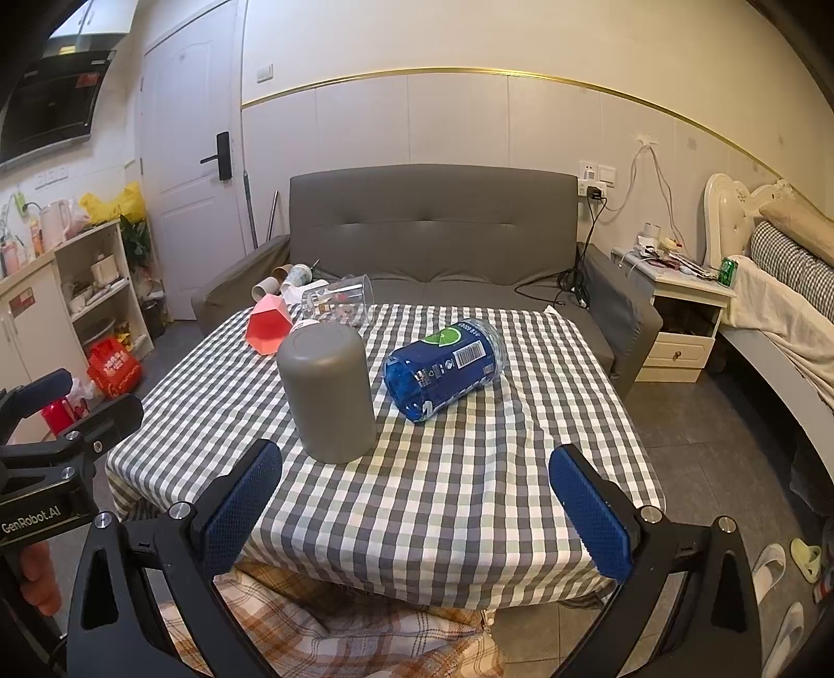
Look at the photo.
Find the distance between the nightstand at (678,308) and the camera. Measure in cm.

About 97.9 centimeters.

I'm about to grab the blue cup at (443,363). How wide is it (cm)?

About 6.4 centimeters.

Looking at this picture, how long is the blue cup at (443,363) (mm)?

About 124 millimeters.

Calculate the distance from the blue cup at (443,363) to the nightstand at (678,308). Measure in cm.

About 127.0 centimeters.

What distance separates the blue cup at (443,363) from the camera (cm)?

About 27.7 centimeters.

